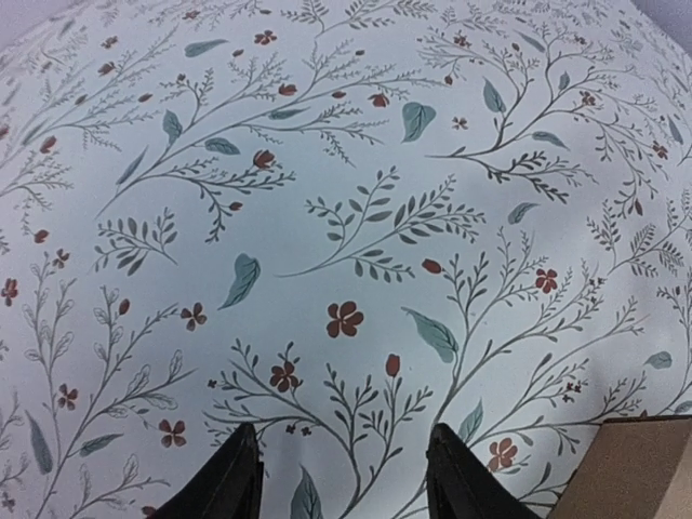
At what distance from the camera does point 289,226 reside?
17.5cm

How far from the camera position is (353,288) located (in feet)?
0.54

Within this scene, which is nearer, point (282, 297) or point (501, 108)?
point (282, 297)

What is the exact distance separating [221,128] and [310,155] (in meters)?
0.06

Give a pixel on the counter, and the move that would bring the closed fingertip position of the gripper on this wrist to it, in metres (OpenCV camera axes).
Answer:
(346, 217), offset (0.001, -0.070, 0.084)

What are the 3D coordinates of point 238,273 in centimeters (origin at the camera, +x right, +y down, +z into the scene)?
(-4.8, 0.9, 16.6)

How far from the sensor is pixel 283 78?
0.21m

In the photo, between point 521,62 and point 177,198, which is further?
point 521,62

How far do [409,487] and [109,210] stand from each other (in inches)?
8.04

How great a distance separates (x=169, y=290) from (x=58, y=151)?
141mm

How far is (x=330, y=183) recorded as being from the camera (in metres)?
0.18

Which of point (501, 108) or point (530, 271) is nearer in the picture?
point (530, 271)

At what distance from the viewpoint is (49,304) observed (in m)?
0.15

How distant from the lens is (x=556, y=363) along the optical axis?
0.15 meters

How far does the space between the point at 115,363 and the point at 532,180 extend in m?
0.24

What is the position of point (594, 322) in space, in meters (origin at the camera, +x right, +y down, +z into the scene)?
(0.132, 0.036, 0.161)

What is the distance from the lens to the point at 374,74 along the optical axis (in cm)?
21.4

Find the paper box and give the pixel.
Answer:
(638,470)

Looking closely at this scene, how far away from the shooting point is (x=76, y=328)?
0.15 metres
